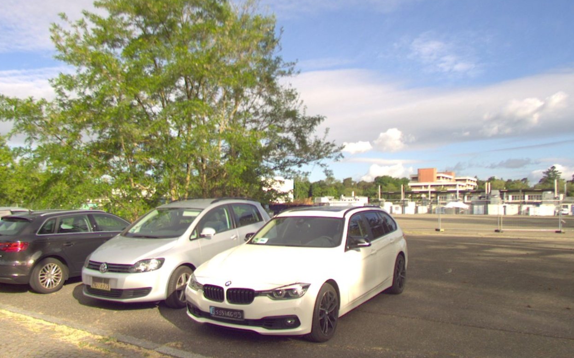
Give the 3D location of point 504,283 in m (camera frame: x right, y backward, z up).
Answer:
(3.68, -8.12, -1.75)

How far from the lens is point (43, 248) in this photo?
7592 mm

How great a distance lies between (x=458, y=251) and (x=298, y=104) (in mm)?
12830

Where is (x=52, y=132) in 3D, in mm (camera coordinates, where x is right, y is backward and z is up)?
(-7224, -13666, 1415)

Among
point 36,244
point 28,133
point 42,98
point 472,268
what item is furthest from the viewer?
point 28,133

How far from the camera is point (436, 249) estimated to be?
13.0 meters

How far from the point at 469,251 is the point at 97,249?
9.74 metres

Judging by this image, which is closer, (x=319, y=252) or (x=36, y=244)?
(x=319, y=252)

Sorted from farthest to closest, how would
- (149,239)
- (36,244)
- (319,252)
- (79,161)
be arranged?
(79,161), (36,244), (149,239), (319,252)

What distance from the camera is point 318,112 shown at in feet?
65.6

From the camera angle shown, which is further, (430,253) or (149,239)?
(430,253)

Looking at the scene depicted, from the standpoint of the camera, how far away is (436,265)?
10.1 metres

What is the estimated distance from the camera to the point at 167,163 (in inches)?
563

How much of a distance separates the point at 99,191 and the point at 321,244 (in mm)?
8802

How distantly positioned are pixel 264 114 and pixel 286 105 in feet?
4.05

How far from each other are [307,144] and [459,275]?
10.3 m

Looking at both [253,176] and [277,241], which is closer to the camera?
[277,241]

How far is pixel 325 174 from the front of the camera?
18.8 m

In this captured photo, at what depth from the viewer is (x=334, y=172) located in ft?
62.2

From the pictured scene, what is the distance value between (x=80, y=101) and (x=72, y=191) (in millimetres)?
2916

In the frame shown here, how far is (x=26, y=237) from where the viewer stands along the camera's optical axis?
7409 mm

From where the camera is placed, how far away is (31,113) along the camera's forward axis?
13987 mm

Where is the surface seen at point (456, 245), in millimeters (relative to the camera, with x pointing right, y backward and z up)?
(5065, -14275, -1963)
